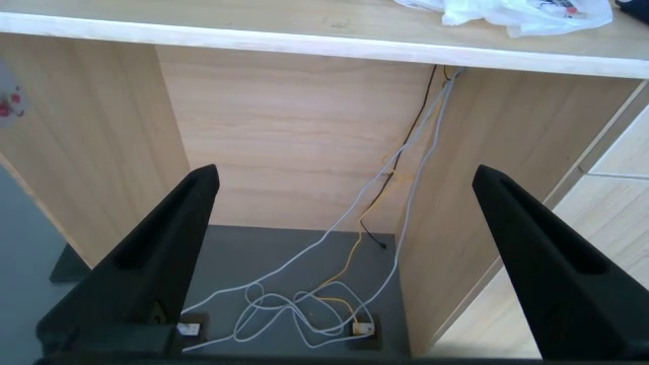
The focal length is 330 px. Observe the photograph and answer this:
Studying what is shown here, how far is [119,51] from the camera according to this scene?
2.323ft

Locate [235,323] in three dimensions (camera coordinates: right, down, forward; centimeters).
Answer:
(-29.4, 41.0, 113.4)

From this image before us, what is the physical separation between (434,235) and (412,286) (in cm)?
25.6

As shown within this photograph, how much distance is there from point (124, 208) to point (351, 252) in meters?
0.790

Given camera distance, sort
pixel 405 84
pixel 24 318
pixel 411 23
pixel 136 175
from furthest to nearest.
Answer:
pixel 24 318 → pixel 405 84 → pixel 136 175 → pixel 411 23

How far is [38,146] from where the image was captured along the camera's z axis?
52.8cm

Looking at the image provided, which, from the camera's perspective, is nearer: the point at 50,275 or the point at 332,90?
the point at 332,90

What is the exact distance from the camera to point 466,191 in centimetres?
78.3

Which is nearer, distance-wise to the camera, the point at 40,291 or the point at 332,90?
the point at 332,90

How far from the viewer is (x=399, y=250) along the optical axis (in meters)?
1.282

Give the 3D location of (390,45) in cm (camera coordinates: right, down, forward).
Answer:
(5.2, -12.1, 27.0)

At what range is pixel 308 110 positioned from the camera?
3.170 ft

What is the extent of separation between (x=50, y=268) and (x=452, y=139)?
1367mm

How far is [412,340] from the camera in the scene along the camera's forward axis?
3.646 feet

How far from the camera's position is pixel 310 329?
1134mm

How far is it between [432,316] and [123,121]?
911 millimetres

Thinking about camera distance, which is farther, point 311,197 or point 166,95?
point 311,197

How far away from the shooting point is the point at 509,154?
2.048ft

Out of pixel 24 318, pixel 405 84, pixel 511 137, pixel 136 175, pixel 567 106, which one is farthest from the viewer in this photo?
pixel 24 318

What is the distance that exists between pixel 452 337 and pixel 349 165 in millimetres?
567

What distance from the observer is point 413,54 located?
275mm

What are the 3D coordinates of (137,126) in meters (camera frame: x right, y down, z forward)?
(-0.438, -0.169, 0.796)

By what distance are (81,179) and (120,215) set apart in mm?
150
